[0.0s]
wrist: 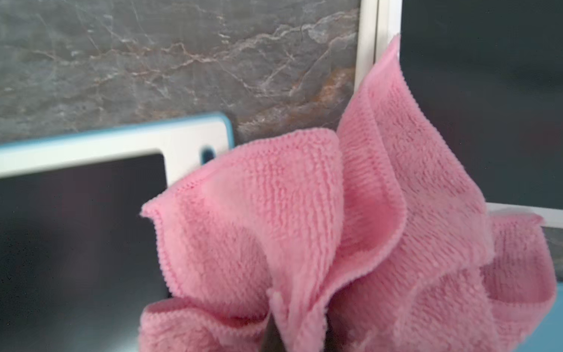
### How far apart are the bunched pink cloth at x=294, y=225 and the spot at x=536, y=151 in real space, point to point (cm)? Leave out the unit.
13.6

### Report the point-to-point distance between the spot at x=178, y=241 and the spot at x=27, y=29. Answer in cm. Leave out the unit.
11.7

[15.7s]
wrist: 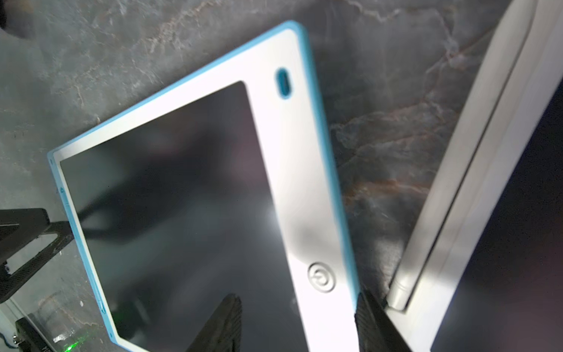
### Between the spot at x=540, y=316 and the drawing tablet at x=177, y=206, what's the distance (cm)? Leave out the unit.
16.8

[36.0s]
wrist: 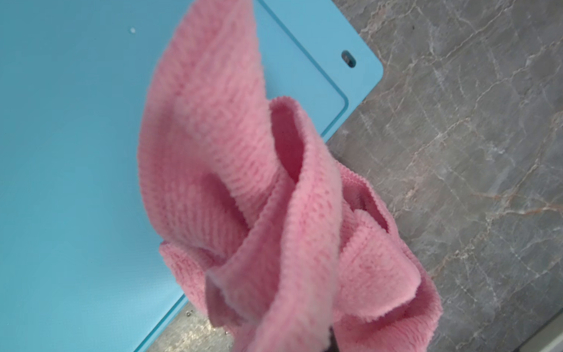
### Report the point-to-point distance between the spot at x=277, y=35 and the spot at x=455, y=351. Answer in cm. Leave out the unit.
20.8

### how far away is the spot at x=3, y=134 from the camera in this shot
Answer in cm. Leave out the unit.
11.7

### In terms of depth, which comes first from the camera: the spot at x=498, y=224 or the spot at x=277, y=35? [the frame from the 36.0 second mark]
spot at x=277, y=35

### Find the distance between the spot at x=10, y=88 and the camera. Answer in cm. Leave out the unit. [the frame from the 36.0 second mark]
11.5

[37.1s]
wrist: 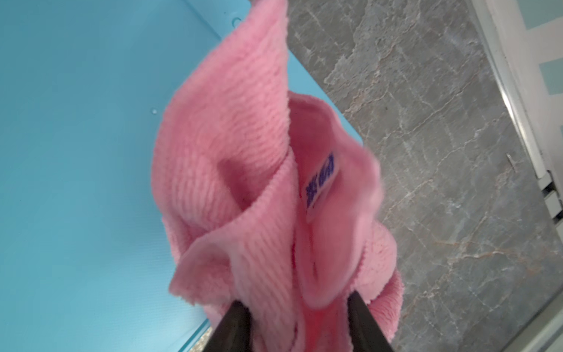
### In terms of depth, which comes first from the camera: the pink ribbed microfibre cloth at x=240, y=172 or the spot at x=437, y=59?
pink ribbed microfibre cloth at x=240, y=172

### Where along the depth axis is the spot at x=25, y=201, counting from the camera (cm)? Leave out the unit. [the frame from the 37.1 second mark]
12.8

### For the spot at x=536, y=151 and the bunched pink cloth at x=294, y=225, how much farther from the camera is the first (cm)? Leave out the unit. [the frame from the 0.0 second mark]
4.2

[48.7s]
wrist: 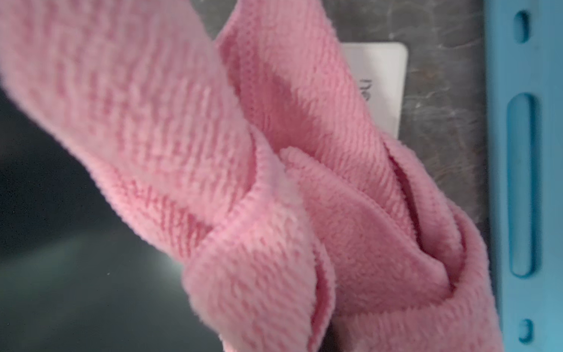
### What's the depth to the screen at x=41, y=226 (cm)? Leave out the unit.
12.5

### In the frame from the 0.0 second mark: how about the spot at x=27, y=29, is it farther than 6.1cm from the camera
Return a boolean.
true

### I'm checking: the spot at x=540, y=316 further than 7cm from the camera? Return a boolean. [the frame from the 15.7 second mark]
true

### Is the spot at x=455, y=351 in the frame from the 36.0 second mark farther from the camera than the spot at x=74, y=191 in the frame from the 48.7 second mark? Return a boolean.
true

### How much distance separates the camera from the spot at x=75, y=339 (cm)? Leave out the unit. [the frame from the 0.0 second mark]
10.5

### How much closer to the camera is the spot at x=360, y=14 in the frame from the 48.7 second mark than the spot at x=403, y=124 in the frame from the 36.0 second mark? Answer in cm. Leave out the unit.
4.3

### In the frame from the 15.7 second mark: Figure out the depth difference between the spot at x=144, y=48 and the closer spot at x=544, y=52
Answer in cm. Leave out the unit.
8.9

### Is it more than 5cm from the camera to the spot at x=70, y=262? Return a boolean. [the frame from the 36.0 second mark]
true

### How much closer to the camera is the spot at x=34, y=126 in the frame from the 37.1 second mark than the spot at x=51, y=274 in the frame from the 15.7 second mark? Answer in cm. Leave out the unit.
19.7

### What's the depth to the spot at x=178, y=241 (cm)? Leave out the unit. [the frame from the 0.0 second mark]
9.8

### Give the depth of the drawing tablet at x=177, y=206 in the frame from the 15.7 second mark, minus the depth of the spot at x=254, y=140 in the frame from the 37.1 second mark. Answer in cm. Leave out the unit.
7.8

